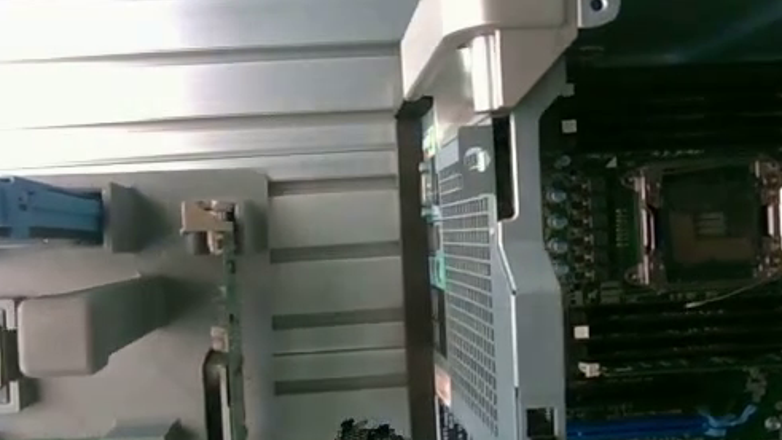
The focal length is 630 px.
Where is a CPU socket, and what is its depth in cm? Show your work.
Position in the image: (707, 214)
Edges: (639, 226), (777, 221)
Span in the image = sqrt((777 - 639)**2 + (226 - 221)**2) = 138 px
True span ~ 8.2 cm
Depth = focal length * true span / span in the image = 630 * 8.2 / 138 = 37.4 cm
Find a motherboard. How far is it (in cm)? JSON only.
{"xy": [696, 182], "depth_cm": 36.1}
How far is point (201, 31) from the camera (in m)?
0.37
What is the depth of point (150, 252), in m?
0.37
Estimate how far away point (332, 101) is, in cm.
37.2
